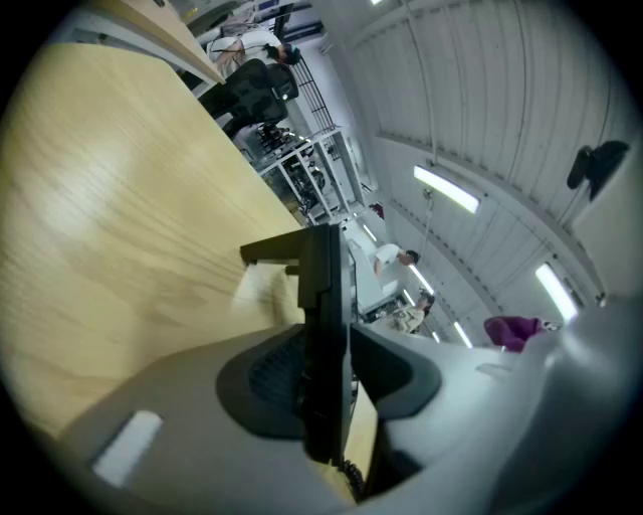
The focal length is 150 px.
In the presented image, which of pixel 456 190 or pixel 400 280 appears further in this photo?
pixel 400 280

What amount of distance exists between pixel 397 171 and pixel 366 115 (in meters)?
1.373

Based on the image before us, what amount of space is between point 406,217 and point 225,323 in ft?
13.459

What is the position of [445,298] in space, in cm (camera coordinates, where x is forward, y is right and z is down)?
(344.9, 342.7, 127.8)

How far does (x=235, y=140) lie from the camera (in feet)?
6.478

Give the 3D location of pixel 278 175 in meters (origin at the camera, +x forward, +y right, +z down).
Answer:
(2.628, -0.825, -1.455)

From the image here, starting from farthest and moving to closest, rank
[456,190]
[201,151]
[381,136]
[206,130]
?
1. [381,136]
2. [456,190]
3. [206,130]
4. [201,151]

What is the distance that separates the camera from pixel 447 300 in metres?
3.369

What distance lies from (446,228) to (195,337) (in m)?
3.407

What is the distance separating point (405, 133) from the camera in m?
2.027

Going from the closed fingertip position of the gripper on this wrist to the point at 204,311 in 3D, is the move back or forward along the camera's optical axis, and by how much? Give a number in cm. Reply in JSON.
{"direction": "back", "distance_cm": 2.7}

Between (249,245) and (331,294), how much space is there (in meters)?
0.100

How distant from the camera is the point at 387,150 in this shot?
2.800m

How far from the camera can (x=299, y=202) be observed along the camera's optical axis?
2.738m

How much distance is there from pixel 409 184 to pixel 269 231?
11.554 ft

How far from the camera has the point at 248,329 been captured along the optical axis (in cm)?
11.3

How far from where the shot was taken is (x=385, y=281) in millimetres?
4645

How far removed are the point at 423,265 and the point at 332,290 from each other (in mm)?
4876

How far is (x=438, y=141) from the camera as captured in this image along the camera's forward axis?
1.538 metres

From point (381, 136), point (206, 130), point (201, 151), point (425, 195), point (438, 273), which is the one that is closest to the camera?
point (201, 151)

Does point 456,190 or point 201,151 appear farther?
point 456,190

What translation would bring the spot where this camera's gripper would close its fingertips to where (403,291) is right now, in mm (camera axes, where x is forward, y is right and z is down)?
(4628, 2754, 1273)

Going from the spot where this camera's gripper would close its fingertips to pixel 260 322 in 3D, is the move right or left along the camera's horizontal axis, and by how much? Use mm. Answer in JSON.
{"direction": "left", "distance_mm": 67}

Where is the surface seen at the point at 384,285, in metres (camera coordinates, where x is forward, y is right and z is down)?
(4.636, 1.995, 1.059)

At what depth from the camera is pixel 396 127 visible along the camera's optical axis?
2.117 m

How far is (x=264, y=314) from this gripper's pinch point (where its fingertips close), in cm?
7.5
